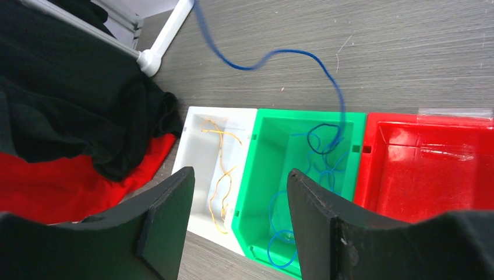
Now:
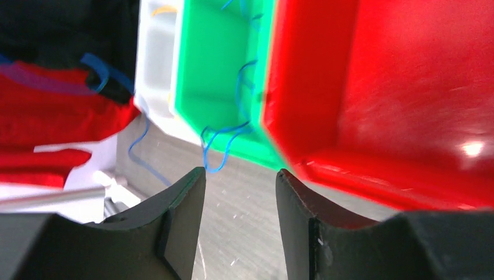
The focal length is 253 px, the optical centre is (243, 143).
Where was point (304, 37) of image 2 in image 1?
[368, 206]
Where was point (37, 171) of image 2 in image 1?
hidden
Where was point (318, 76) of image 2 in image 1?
hidden
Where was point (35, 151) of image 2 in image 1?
hidden
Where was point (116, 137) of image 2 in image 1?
hidden
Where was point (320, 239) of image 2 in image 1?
on the gripper
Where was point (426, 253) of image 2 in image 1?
on the gripper
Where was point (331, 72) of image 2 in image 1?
hidden
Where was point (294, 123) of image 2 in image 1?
hidden
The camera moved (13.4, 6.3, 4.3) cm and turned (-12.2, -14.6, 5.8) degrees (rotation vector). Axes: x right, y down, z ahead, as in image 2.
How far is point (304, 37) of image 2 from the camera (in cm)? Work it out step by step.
Match in image 1: (368, 206)
Lens distortion: small
Without the rotation = (368, 206) rotated by (12.2, 14.6, -5.8) degrees = (461, 139)
Shift in x = 461 - 304 = 157 px
Pixels from centre = 461 - 243 = 218 px
Depth = (focal length * move right - pixels from centre * move ahead) / shift = (253 * 13.4 - 218 * 4.3) / 157 = (3390.2 - 937.4) / 157 = 2452.8 / 157 = 15.6 cm
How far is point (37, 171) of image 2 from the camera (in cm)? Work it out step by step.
Match in image 1: hidden, so can't triangulate
Depth by eye ≈ 40.9 cm
